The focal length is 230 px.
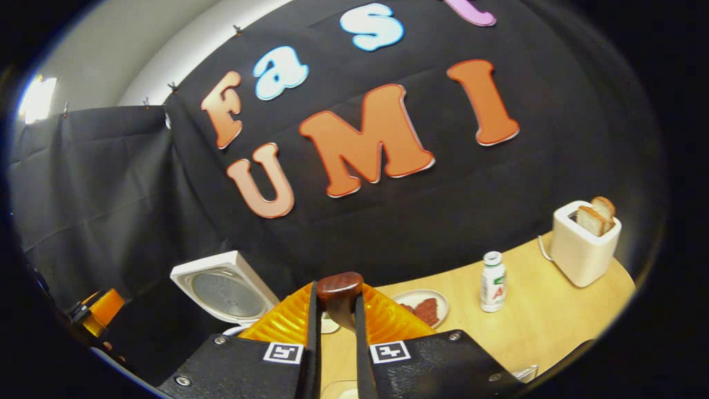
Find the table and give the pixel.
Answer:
[532, 326]

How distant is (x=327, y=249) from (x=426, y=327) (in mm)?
793

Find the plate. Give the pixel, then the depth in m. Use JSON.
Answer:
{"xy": [441, 305], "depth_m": 0.507}

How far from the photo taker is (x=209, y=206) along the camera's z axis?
0.968m

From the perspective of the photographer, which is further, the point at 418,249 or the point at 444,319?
the point at 418,249

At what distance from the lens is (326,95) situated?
645 mm

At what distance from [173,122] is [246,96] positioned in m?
0.517

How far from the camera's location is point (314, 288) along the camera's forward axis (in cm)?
13.0

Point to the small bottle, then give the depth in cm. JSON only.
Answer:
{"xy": [493, 282], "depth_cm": 36.6}

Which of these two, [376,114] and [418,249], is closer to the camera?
[376,114]

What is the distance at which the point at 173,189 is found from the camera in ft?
2.959

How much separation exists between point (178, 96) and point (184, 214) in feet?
2.408

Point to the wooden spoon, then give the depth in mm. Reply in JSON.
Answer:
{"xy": [339, 293], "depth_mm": 120}

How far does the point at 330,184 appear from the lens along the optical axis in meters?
0.748

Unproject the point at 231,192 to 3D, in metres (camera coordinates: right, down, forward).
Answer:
(-0.556, -0.029, 0.893)

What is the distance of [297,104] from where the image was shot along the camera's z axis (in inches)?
26.81

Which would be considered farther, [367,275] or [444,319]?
[367,275]

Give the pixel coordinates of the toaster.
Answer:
(582,252)

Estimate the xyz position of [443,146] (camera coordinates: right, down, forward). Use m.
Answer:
(0.273, -0.175, 0.614)

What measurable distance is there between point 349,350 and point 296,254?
1.794ft

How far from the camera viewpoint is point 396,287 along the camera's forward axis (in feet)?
2.328

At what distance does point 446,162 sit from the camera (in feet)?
2.056
